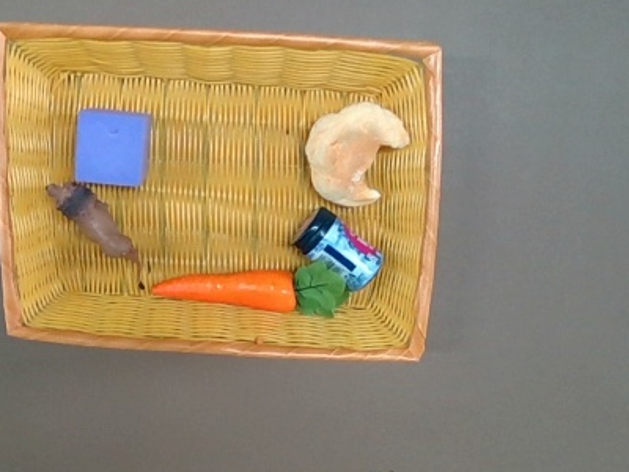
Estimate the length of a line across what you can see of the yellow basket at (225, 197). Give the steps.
Actual size ≈ 28.7 cm
Opposite edges: (205, 352), (218, 31)
Size in pixels = √((218 − 205)² + (352 − 31)²) = 321 px
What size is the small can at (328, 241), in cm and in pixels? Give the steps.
Actual size ≈ 8.1 cm
Opposite edges: (305, 222), (372, 277)
Size in pixels = √((372 − 305)² + (277 − 222)²) = 87 px
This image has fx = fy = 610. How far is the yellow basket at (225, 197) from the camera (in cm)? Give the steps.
Distance from the camera = focal length × actual size ÷ size in pixels = 610 × 28.7 ÷ 321 = 54.5 cm
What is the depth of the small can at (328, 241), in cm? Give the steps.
Distance from the camera = focal length × actual size ÷ size in pixels = 610 × 8.1 ÷ 87 = 56.8 cm
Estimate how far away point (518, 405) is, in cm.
63.5
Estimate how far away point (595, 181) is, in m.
0.60
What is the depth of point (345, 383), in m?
0.64
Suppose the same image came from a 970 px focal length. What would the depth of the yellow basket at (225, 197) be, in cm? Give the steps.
Distance from the camera = focal length × actual size ÷ size in pixels = 970 × 28.7 ÷ 321 = 86.7 cm
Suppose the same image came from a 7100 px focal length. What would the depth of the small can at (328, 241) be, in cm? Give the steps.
Distance from the camera = focal length × actual size ÷ size in pixels = 7100 × 8.1 ÷ 87 = 661.0 cm
